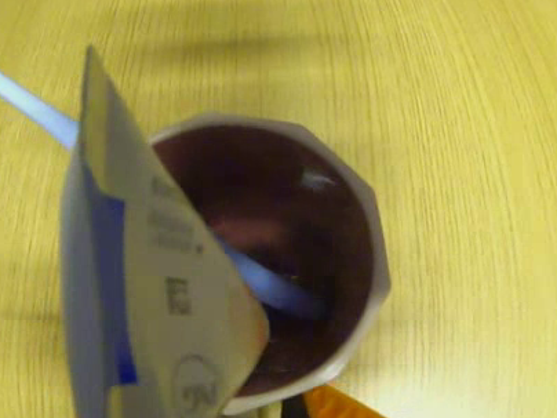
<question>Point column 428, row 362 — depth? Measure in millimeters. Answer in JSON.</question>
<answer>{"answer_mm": 182}</answer>
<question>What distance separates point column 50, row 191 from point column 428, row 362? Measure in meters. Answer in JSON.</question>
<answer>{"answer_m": 0.210}</answer>
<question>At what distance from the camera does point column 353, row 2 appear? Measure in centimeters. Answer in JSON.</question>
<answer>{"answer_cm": 24.2}</answer>
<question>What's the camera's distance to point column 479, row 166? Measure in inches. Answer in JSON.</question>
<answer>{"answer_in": 8.2}</answer>
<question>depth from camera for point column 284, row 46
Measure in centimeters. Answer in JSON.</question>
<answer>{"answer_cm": 23.2}</answer>
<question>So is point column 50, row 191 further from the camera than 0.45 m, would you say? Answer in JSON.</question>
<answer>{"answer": false}</answer>
